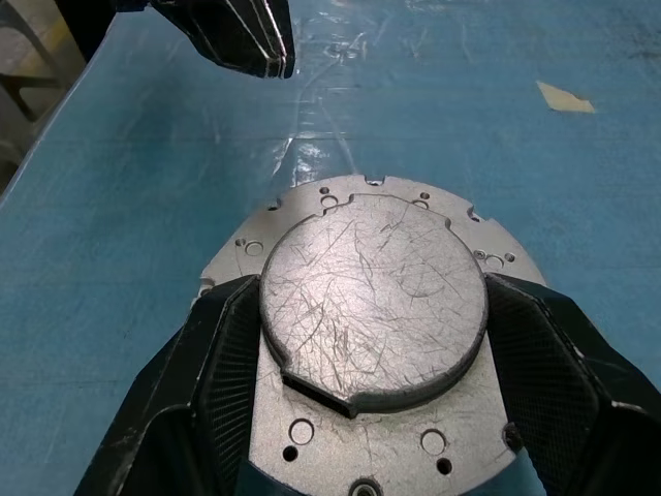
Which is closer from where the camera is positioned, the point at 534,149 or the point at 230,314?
the point at 230,314

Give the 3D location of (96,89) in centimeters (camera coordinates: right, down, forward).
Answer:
(-13.1, -9.2, 22.7)

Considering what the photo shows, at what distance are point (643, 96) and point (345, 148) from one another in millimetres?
180

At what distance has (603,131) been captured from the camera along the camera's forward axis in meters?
0.211

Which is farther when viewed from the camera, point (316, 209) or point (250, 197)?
point (250, 197)

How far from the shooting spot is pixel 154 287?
0.502ft

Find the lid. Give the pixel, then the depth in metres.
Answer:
(383, 248), 0.103 metres

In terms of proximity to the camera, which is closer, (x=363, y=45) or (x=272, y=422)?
(x=272, y=422)

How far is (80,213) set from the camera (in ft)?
0.568

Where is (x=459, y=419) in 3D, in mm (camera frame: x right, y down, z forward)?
(27, 34, 83)

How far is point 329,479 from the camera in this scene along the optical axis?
76 millimetres

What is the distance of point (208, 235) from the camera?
16.8cm

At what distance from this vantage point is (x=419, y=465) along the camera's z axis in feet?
0.255

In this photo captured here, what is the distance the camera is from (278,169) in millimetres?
192

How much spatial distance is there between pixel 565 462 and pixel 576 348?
0.018 meters

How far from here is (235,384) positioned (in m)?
0.075

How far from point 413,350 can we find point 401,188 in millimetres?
55

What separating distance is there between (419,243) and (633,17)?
0.327 m
